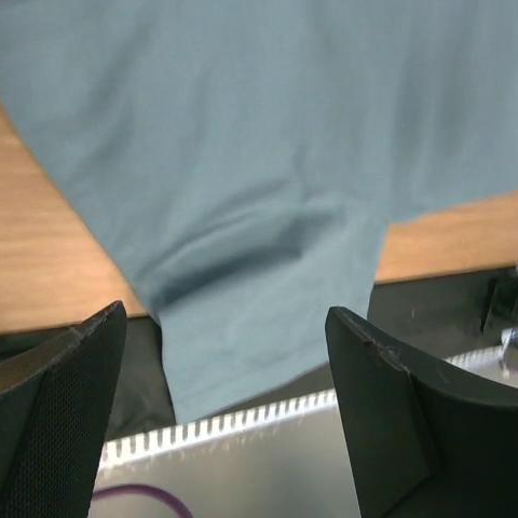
From the fingertips, the distance to the cloth at x=239, y=145 comes to 17.0 cm.
